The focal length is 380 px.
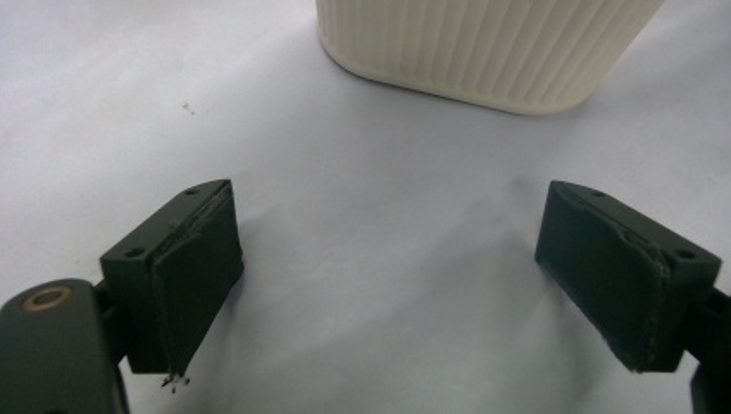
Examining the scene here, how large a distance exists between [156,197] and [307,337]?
0.201ft

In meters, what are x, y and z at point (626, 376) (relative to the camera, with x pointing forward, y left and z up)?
(0.093, -0.065, -0.042)

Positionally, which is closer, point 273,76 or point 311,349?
point 311,349

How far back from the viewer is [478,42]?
103 millimetres

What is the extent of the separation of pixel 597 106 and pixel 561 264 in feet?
0.241

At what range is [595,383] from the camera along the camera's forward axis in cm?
9.2

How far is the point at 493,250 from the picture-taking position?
0.106 metres

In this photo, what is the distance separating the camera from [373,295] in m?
0.100

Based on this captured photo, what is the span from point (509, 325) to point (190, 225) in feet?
0.264

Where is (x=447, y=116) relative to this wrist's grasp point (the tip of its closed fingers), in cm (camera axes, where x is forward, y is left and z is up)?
(1.3, -1.7, 3.2)

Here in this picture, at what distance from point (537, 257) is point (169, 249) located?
0.298 ft

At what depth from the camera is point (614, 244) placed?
0.067 metres

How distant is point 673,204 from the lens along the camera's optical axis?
0.113m

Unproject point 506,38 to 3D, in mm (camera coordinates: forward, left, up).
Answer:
(101, -38, 46)

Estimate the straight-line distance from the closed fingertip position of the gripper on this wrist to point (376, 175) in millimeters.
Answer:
14

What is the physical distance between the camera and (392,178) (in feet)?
0.375

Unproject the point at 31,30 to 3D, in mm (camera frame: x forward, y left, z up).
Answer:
(137, 123, 65)

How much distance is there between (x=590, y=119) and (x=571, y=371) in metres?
0.082

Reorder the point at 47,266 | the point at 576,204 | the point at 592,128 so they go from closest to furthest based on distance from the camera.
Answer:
the point at 576,204, the point at 47,266, the point at 592,128

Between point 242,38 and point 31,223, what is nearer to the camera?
point 31,223

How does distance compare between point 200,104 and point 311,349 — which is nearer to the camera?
point 311,349

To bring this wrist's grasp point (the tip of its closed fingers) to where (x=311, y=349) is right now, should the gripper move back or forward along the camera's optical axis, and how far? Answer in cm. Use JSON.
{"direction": "back", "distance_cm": 1.8}

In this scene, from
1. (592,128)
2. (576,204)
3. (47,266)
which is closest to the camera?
(576,204)

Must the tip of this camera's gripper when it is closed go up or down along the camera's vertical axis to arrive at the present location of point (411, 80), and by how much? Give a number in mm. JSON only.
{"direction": "up", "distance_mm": 43}

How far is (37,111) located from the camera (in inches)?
4.80

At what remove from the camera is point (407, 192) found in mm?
113

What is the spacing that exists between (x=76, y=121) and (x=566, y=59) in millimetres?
151
